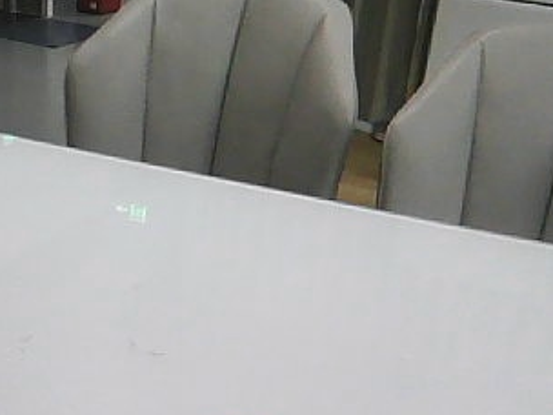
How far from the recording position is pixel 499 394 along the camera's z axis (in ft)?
2.071

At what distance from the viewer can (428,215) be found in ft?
4.307

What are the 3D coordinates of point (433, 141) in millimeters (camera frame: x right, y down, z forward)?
(221, -93, 1293)

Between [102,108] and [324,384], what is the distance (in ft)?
3.006

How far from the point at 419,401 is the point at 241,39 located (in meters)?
0.963

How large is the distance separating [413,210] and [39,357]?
79.5cm

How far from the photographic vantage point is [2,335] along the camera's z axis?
620 mm

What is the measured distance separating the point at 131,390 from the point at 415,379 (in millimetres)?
202

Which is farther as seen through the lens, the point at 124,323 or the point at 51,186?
the point at 51,186

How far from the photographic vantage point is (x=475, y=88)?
131.5 cm

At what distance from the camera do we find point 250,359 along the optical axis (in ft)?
2.082

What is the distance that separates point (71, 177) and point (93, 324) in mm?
336

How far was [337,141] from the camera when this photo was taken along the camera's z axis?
132.5cm

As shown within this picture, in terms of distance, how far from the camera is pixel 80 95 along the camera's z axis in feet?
4.631

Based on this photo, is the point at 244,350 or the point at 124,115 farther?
the point at 124,115

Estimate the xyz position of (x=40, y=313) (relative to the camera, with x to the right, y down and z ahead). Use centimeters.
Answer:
(-17.7, 8.0, 65.9)

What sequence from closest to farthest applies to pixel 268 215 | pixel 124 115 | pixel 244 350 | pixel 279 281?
pixel 244 350
pixel 279 281
pixel 268 215
pixel 124 115

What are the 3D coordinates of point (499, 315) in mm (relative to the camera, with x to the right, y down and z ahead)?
(184, 90, 754)

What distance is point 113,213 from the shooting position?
0.871 meters

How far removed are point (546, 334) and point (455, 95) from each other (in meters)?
0.628

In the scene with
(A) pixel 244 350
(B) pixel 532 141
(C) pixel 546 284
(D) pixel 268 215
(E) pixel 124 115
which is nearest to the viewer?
(A) pixel 244 350

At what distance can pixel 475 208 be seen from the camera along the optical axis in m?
1.337

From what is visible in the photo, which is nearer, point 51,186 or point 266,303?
point 266,303
